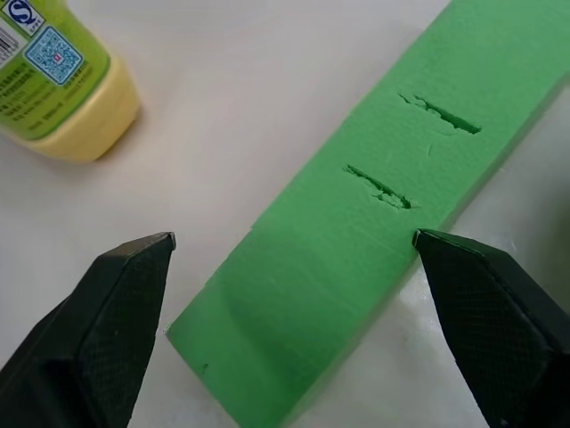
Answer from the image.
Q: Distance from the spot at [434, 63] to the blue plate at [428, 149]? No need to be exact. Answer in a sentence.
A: This photo doesn't show any blue plate.
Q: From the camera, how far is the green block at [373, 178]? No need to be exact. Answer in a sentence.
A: The green block at [373, 178] is at a depth of 11 centimeters.
